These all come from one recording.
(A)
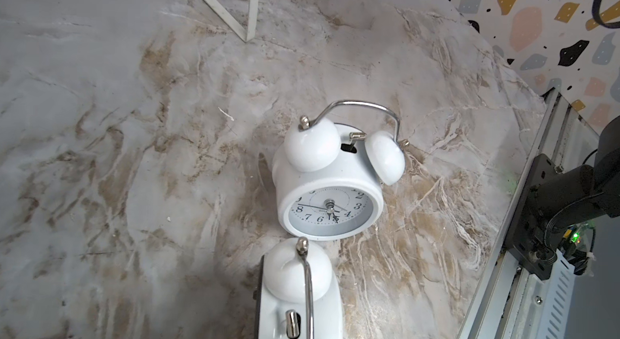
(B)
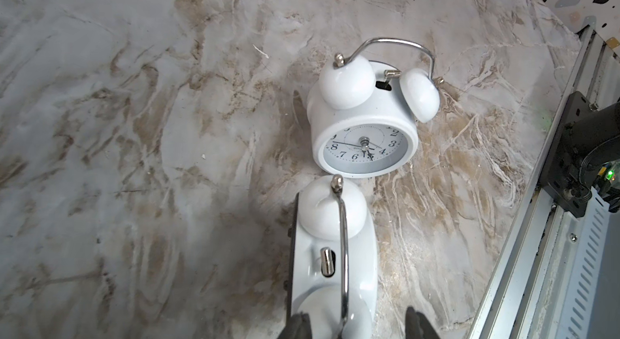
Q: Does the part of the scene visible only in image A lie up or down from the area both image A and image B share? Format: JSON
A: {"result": "up"}
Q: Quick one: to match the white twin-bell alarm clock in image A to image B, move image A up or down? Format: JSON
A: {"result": "up"}
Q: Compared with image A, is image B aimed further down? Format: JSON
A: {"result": "yes"}
